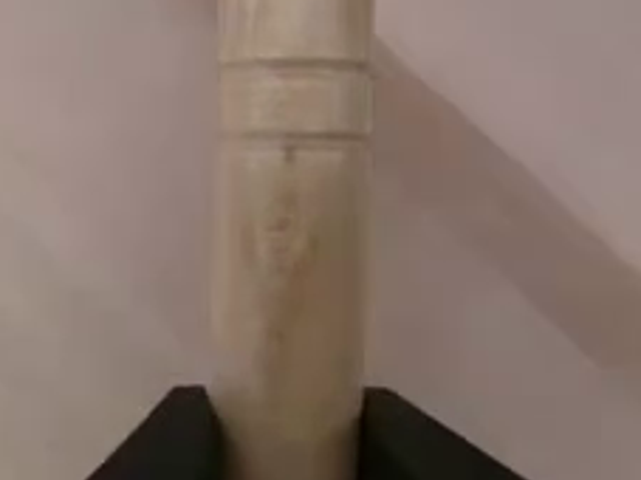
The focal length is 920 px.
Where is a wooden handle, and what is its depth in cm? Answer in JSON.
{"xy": [286, 470], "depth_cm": 9.4}
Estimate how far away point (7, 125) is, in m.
0.142
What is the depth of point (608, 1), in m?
0.136
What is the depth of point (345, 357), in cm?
9.4
